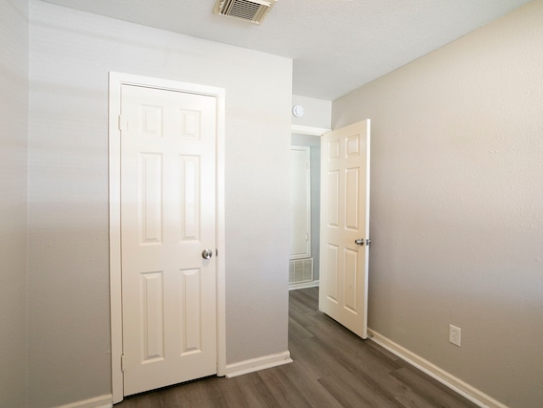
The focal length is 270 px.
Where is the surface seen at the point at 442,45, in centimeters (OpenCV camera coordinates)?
(126, -117, 195)

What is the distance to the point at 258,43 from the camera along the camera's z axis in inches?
79.0

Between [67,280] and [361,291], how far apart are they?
228 cm

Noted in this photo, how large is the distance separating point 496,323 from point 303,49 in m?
2.28

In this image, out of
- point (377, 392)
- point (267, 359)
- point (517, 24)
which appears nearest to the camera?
point (517, 24)

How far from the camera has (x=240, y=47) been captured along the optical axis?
6.78ft

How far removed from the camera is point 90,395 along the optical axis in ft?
5.78

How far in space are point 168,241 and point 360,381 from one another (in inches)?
67.6

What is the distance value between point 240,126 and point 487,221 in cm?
182

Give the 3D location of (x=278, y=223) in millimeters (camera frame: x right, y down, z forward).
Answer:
(59, 155, 2217)

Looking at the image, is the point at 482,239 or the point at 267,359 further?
the point at 267,359

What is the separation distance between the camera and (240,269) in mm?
2107

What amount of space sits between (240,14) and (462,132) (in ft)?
5.46

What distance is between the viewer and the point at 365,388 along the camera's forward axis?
6.24ft

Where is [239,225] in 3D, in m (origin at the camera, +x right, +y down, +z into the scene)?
(-0.24, 0.16, 2.09)

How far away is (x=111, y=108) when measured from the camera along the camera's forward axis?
1766 millimetres

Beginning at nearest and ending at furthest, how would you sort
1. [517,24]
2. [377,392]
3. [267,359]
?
[517,24] → [377,392] → [267,359]

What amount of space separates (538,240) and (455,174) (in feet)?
2.06

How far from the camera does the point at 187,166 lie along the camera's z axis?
1952mm

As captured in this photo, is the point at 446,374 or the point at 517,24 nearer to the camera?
the point at 517,24

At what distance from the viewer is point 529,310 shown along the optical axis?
4.89 ft

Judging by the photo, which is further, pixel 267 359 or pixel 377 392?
pixel 267 359

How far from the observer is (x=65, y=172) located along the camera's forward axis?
169 cm
